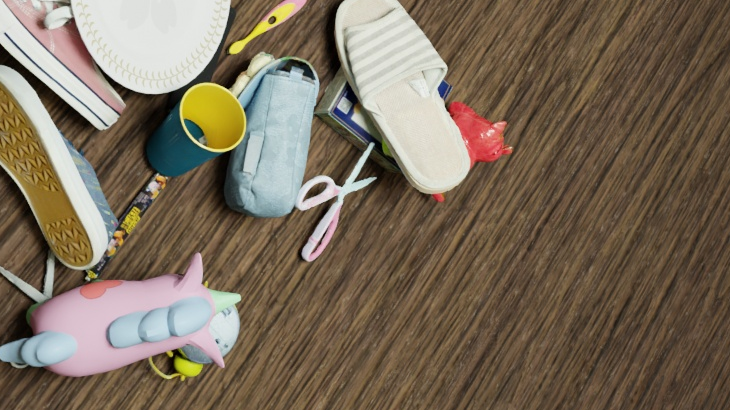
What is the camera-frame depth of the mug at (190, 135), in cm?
101.8
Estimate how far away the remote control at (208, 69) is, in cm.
108.7
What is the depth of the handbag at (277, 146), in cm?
107.5
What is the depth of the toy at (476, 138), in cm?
121.4
